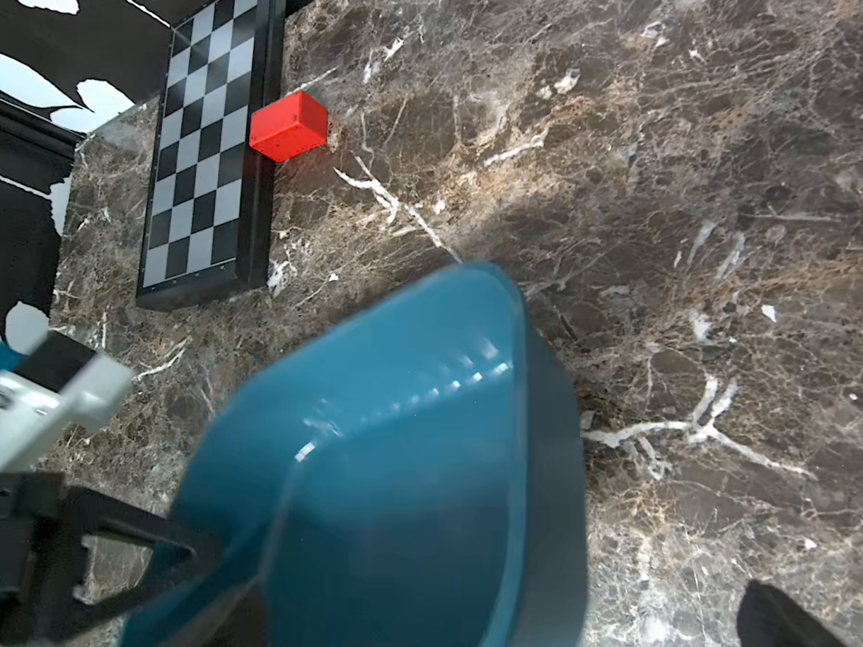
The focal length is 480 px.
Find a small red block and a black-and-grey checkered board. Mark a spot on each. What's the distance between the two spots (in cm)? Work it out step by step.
Small red block: pixel (287, 123), depth ≈ 37.4 cm
Black-and-grey checkered board: pixel (202, 141), depth ≈ 42.4 cm
Gap across the image ≈ 9.8 cm
Depth gap = 42.4 − 37.4 = 5.0 cm
Distance = √(gap across the image² + depth gap²) = √(9.8² + 5.0²) = 11.0 cm
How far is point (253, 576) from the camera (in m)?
0.28
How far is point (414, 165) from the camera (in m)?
0.34
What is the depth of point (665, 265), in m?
0.25
